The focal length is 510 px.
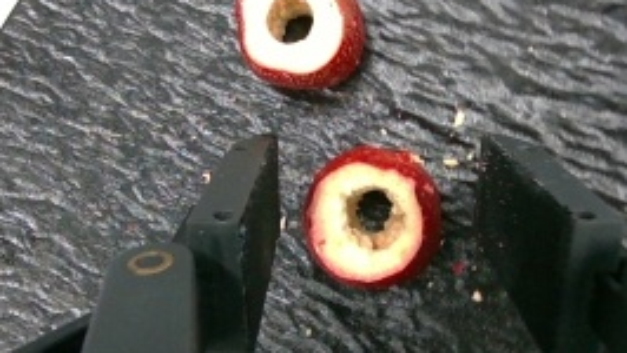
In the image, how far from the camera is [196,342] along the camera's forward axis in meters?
0.056

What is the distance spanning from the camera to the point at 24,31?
13.9cm

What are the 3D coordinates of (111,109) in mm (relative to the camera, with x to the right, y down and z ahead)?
(-55, -18, 141)

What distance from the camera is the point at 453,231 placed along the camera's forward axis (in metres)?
0.121

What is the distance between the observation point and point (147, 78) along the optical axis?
0.139 meters

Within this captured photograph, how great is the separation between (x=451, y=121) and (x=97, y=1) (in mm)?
99

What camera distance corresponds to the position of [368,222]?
118 millimetres

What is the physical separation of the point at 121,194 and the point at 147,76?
33 mm

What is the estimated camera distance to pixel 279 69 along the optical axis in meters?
0.113

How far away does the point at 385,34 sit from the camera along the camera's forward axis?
12.4cm

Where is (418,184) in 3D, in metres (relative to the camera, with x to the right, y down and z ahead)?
(0.022, 0.002, 0.106)

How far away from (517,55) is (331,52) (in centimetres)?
4.4

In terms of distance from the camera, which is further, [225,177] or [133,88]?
[133,88]

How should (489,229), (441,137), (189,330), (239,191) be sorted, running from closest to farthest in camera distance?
(189,330), (239,191), (489,229), (441,137)

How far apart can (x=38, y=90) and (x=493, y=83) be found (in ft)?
0.392

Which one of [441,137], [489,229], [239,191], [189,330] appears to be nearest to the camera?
[189,330]

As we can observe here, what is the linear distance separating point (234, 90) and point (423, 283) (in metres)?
0.068

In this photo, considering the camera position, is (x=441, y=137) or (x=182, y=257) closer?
(x=182, y=257)

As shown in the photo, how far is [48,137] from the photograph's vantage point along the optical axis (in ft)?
0.465

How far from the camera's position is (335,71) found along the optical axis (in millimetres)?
115

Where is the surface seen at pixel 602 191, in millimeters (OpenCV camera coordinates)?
(64, 3, 110)

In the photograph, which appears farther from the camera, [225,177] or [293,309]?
[293,309]

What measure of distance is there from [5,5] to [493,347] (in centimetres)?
17.9
